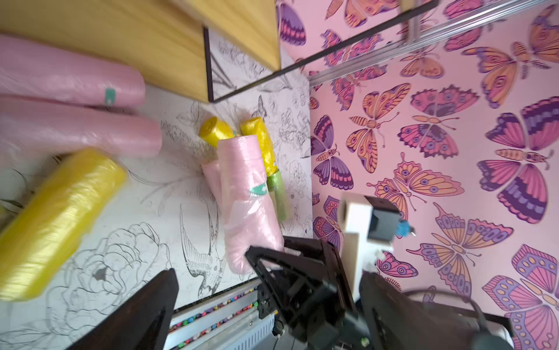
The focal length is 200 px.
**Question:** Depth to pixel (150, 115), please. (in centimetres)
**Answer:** 31.2 centimetres

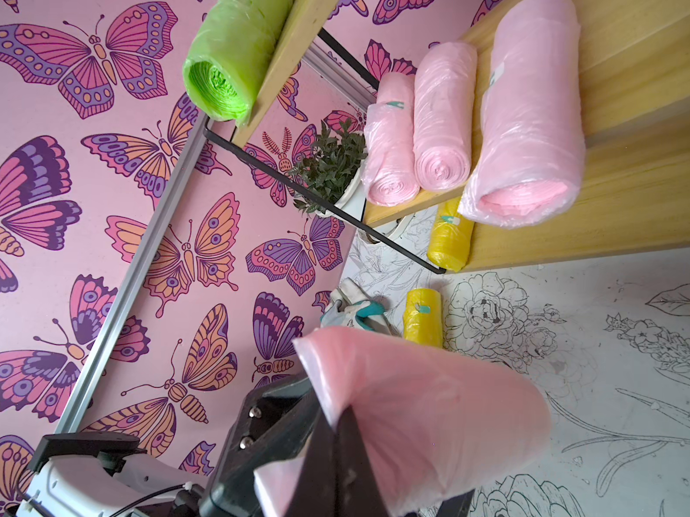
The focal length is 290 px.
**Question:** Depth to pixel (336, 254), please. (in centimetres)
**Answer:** 77.0 centimetres

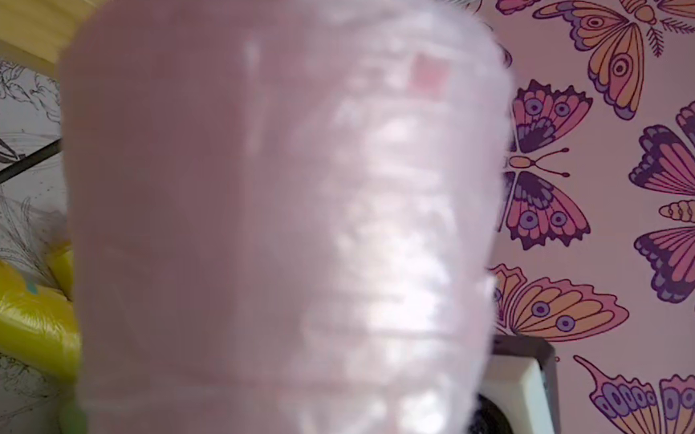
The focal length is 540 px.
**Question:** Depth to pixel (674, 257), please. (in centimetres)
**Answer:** 75.7 centimetres

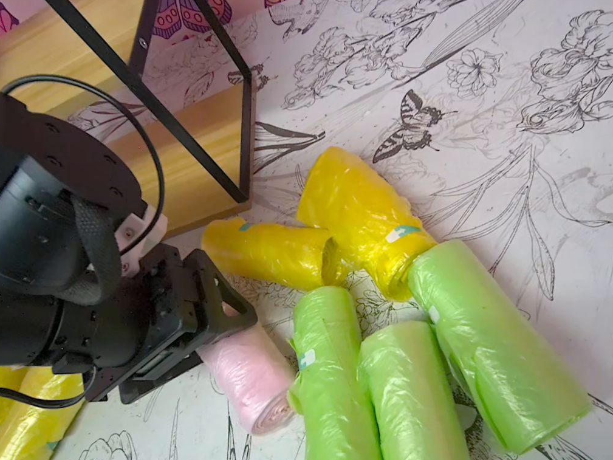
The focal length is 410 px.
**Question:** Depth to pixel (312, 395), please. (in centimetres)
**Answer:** 27.7 centimetres

